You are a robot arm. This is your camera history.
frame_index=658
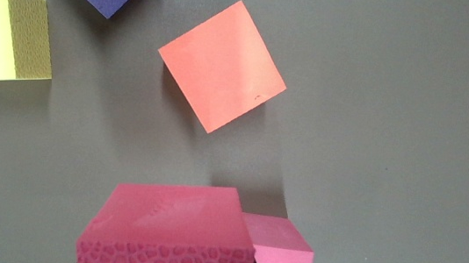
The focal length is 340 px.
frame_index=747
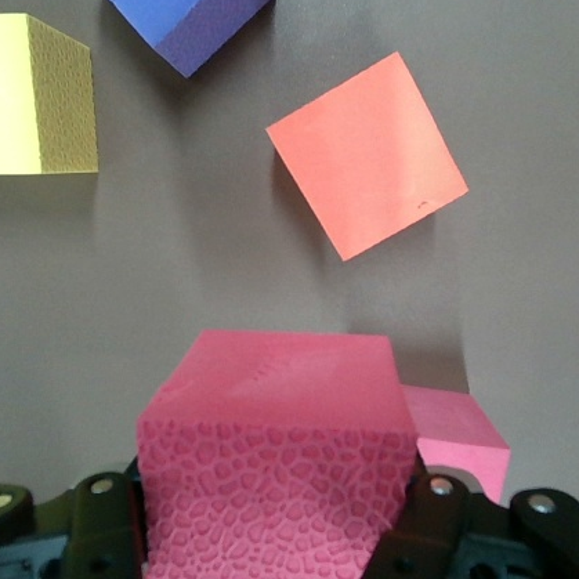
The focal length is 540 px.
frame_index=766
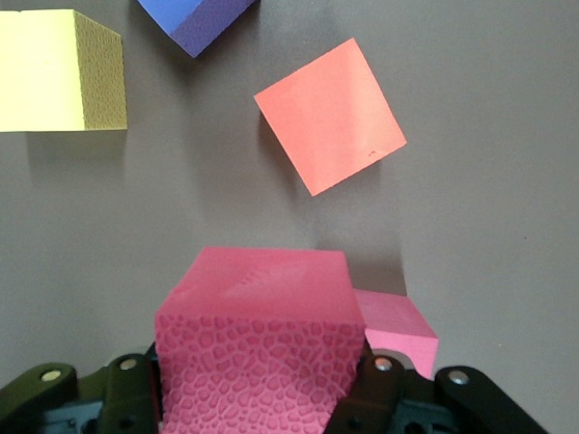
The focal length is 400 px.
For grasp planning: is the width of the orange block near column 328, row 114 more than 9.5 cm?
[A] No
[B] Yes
A

